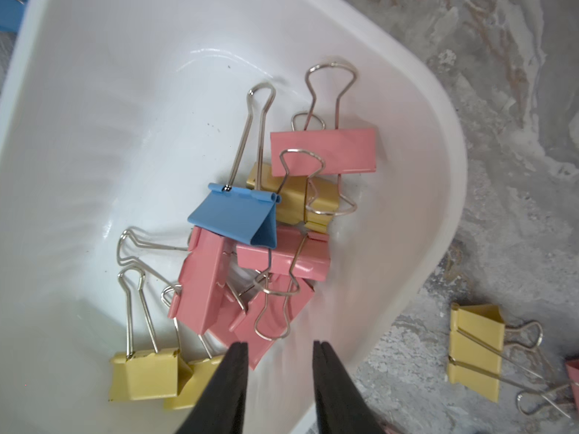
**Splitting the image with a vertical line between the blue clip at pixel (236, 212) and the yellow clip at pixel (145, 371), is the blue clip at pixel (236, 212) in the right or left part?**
Right

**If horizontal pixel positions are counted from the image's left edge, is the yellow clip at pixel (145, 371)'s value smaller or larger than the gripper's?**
Smaller

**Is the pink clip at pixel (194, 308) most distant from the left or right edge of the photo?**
Right

